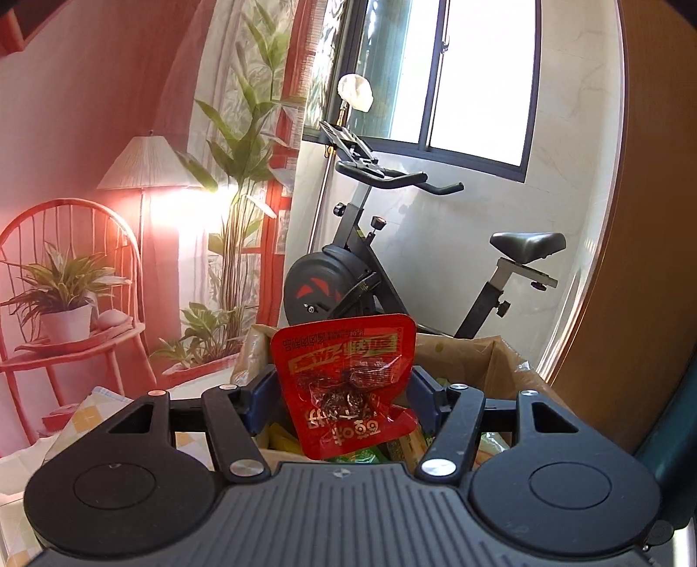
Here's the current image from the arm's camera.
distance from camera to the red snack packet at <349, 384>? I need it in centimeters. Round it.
Somewhere near 14 cm.
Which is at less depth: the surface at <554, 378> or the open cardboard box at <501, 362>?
That would be the open cardboard box at <501, 362>.
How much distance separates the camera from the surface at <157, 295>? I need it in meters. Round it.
The depth is 0.76 m.
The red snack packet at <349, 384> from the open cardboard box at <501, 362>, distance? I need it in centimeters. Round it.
I get 30 cm.
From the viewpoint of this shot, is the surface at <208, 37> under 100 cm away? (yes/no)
Yes
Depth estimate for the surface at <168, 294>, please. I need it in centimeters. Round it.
Depth: 79 cm.
